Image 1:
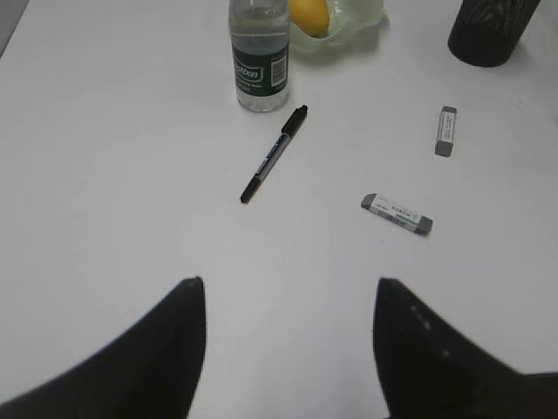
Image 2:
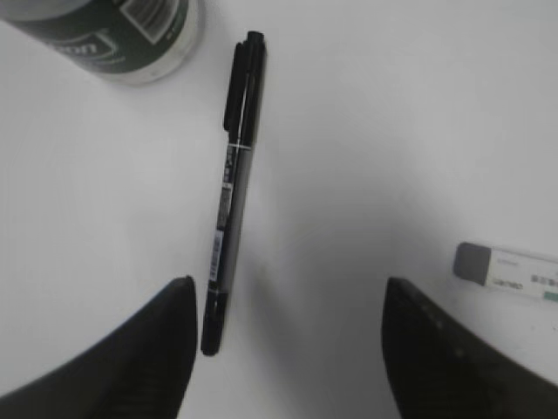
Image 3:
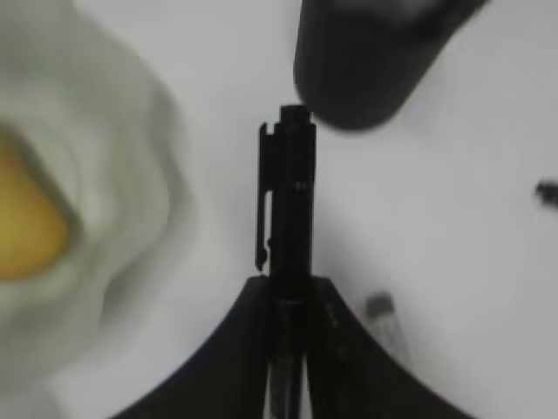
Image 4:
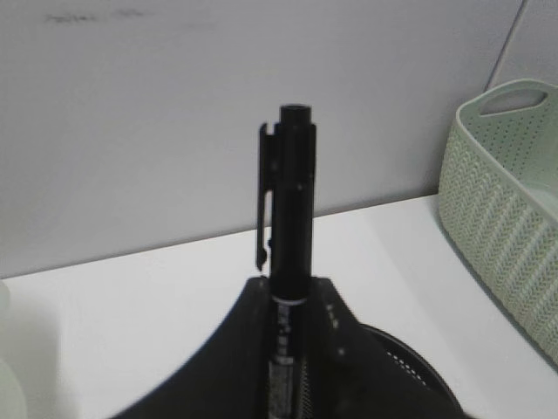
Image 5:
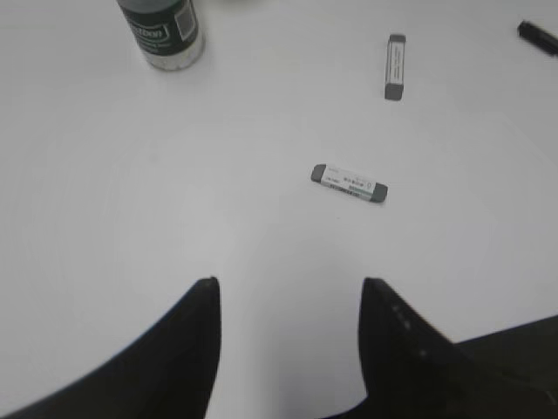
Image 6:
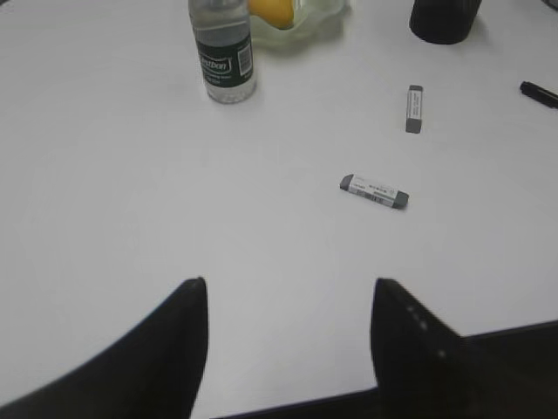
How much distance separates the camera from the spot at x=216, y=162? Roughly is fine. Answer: 17 in
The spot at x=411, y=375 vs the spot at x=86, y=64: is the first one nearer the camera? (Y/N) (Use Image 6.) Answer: Y
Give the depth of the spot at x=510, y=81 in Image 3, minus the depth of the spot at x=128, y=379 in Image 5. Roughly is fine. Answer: 8 in
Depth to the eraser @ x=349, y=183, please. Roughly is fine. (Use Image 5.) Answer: 14 in
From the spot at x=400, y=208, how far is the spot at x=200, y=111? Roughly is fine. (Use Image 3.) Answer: 5 in
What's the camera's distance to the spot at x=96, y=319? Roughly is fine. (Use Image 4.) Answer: 10 in
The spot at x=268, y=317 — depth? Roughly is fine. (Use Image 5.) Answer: 13 in
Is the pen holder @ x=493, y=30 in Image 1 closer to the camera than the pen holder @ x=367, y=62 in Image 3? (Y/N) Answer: N
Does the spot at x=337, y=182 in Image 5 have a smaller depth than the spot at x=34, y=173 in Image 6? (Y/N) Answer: Y
